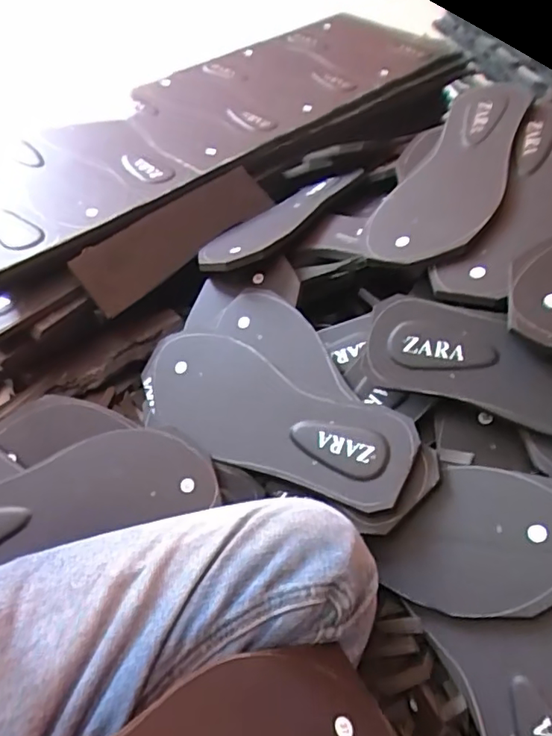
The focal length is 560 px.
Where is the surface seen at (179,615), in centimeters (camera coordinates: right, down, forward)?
(-5.4, 13.9, 31.4)

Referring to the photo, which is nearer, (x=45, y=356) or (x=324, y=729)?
(x=324, y=729)

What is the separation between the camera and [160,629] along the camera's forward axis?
31.0 centimetres

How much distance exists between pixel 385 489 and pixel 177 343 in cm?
23.1

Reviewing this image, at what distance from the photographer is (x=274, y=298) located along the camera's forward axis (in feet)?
1.698

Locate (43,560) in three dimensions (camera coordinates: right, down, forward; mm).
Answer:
(-147, 122, 354)

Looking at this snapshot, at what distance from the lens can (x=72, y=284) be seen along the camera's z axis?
21.70 inches

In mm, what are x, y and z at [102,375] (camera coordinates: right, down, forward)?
(-181, 7, 582)

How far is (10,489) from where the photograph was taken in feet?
1.504

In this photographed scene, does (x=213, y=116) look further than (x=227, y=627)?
Yes

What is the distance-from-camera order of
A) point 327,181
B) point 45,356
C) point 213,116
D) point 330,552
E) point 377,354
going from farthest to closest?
point 213,116
point 327,181
point 45,356
point 377,354
point 330,552

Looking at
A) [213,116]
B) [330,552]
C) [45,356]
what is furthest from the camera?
[213,116]

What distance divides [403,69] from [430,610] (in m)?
0.723

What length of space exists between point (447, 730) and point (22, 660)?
10.42 inches

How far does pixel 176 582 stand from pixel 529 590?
225mm

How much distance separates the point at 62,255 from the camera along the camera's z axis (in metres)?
0.542

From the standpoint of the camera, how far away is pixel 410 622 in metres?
0.387

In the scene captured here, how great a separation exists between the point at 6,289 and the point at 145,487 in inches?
9.67

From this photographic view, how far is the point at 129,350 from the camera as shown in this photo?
586 millimetres

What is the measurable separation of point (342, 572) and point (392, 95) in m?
0.688

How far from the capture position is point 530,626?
35.8 centimetres

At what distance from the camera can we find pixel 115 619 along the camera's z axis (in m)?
0.316
